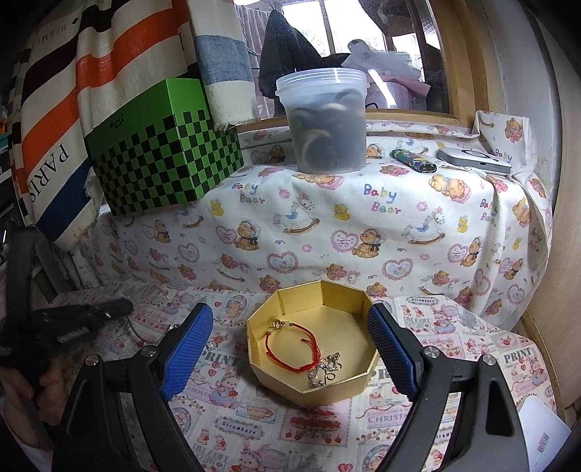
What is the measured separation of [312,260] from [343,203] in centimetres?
7.5

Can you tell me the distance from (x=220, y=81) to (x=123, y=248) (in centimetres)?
31.4

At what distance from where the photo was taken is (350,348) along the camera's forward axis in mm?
193

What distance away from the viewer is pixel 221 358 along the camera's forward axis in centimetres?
20.3

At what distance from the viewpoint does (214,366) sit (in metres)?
0.19

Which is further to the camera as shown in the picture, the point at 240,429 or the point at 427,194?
the point at 427,194

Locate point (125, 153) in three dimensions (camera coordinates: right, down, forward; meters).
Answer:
(-0.188, -0.105, 0.187)

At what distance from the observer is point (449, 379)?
50 millimetres

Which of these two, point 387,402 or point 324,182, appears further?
point 324,182

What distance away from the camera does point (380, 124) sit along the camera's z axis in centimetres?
24.9

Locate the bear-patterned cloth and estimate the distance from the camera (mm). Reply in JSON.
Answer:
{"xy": [363, 225], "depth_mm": 208}

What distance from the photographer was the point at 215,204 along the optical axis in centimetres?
22.9

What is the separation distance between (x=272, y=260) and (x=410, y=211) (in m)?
0.16

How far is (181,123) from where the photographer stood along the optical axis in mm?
171

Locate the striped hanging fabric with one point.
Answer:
[54,119]

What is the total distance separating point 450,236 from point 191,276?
33.7 centimetres

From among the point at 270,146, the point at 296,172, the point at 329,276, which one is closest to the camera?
the point at 296,172

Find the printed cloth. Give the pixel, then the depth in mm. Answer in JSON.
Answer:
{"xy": [276, 428], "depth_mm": 134}

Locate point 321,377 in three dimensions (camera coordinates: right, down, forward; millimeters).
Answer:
(27, 117, 170)

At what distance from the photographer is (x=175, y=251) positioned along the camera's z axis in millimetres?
284
